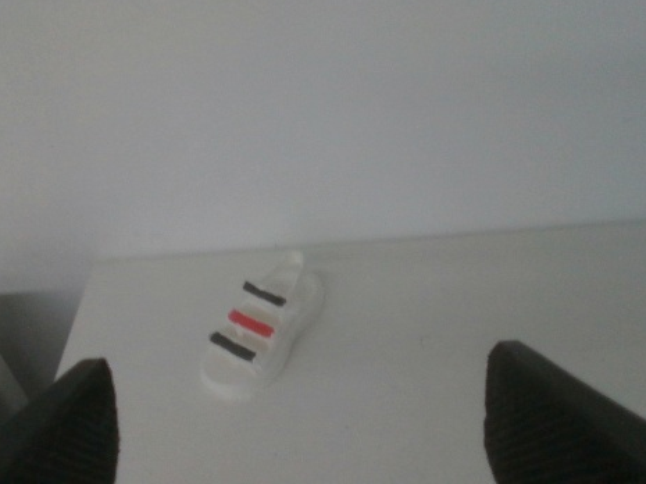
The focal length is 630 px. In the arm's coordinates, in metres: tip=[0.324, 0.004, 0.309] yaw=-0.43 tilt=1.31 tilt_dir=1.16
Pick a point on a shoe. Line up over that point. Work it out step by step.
Shoe: at (261, 328)
Going straight down, the gripper lands: below the image
Gap right in the image ≈ -0.040 m
Gap up in the image ≈ 0.253 m
Image right, in the arm's axes = (cos(yaw), sin(yaw)) = (cos(-0.43), sin(-0.43)) = (0.909, -0.417)
Image up, in the arm's axes = (-sin(yaw), cos(yaw)) = (0.417, 0.909)
Move = gap right × image right + gap up × image up = -0.040 × (0.909, -0.417) + 0.253 × (0.417, 0.909) = (0.069, 0.247) m
New position = tip + move = (0.324, 0.004) + (0.069, 0.247) = (0.393, 0.251) m
Distance to move = √(0.069² + 0.247²) = 0.256 m
Lined up before moving (within 0.02 m)? 0.256 ≥ 0.02, so no
